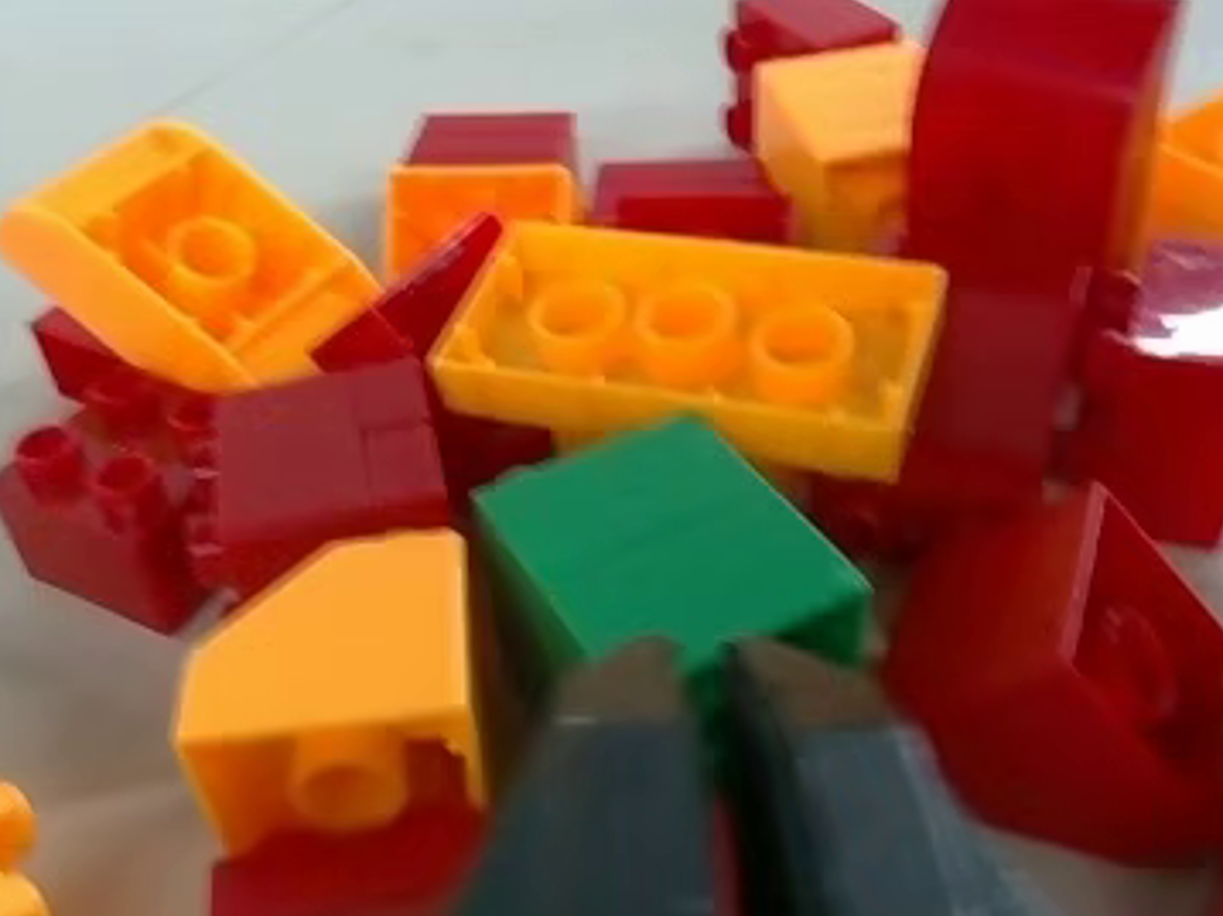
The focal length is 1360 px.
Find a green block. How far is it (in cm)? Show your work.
Location: (647, 534)
Edges: (526, 628), (808, 525)
Span in the image = sqrt((808 - 526)^2 + (628 - 525)^2) = 300 px
Actual span: about 3.1 cm
Distance from the camera = focal length * actual span / span in the image = 1360 * 3.1 / 300 = 14.1 cm
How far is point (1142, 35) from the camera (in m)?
0.165
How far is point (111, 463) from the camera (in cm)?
17.9
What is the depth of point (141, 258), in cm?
19.5
